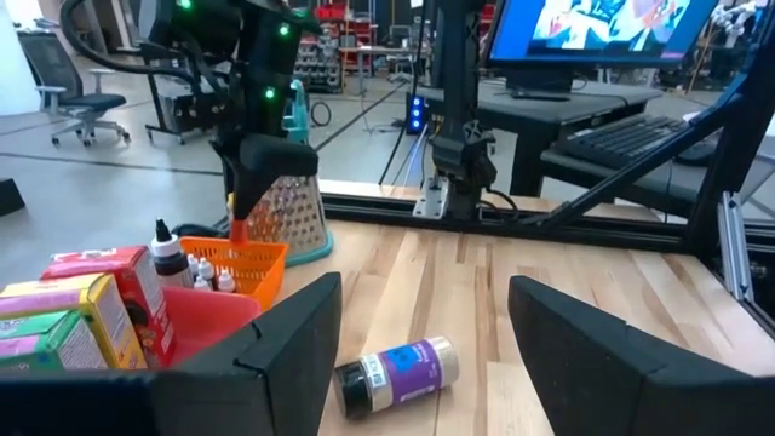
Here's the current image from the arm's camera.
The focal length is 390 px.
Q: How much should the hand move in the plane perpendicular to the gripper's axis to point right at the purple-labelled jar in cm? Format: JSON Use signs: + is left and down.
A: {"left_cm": 0, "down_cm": 18}
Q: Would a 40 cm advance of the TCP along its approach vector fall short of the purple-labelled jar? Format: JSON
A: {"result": false}
